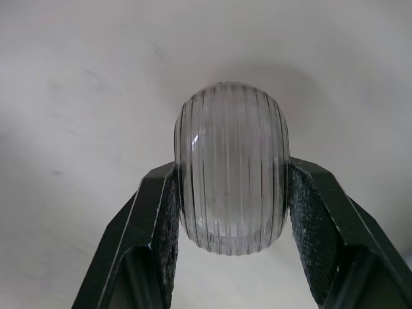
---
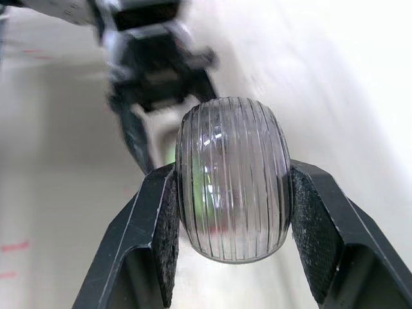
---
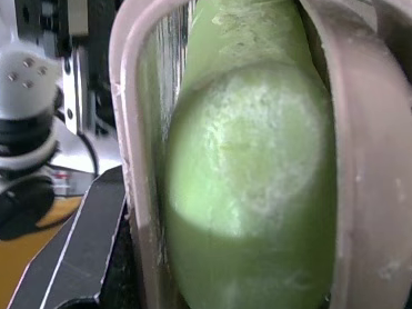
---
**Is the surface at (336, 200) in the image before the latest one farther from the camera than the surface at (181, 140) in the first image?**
Nope.

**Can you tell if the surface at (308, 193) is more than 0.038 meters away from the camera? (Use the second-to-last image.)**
Yep.

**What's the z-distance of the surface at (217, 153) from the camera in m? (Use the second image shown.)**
0.086 meters.

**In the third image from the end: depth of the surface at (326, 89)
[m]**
0.126 meters.

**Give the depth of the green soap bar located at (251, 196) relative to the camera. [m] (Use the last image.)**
0.055 meters.

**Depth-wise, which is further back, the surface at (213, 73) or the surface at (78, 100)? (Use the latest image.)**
The surface at (78, 100).

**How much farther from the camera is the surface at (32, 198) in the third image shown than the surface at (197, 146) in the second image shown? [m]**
0.250 meters.

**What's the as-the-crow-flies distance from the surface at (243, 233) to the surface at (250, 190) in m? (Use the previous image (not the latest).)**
0.015 meters.

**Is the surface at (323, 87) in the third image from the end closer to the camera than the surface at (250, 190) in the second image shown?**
Nope.

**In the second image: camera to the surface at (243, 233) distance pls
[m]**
0.087 meters.

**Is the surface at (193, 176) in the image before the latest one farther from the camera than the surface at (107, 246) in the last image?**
Yep.

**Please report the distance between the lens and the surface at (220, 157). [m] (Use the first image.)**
0.086 meters.

